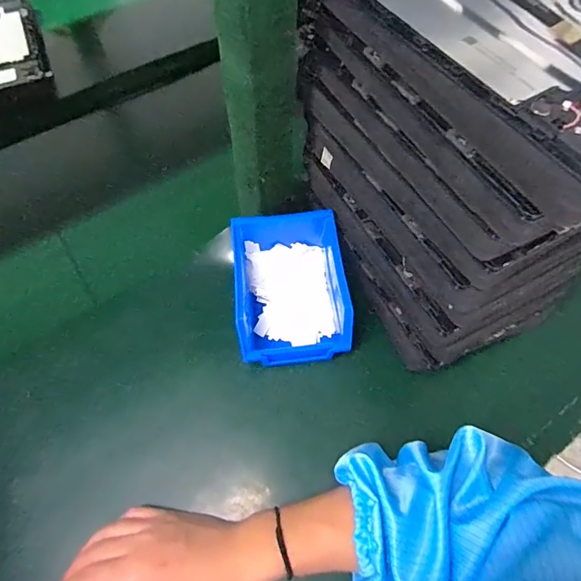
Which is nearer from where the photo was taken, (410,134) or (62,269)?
(410,134)

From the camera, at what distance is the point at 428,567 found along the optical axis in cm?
28.5

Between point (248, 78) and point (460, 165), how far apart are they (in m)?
0.16

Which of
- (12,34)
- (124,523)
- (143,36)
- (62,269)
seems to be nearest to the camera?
(124,523)

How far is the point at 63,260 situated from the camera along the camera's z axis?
513mm

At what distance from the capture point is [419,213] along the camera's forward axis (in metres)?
0.30

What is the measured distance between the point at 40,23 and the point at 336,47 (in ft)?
2.33

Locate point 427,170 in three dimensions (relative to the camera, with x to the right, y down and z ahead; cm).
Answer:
(9.0, -7.9, 27.8)

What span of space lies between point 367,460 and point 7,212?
58.5cm

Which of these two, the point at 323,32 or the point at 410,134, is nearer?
the point at 410,134

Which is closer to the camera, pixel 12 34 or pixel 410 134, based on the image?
pixel 410 134

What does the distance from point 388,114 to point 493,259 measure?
11.9cm

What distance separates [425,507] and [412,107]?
28.0 cm

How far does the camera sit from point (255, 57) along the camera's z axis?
29.3 centimetres

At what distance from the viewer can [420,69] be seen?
0.819 ft

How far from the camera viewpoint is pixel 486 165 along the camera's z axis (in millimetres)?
235

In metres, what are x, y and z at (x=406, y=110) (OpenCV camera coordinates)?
(0.075, -0.115, 0.271)

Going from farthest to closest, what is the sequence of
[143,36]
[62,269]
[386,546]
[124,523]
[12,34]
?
[143,36], [12,34], [62,269], [124,523], [386,546]

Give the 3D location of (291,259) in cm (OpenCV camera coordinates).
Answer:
(0.1, -3.4, 47.4)

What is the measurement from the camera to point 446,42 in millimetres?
243

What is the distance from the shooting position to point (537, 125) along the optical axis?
210mm

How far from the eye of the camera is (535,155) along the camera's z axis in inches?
8.36

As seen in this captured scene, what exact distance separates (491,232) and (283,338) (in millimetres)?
242
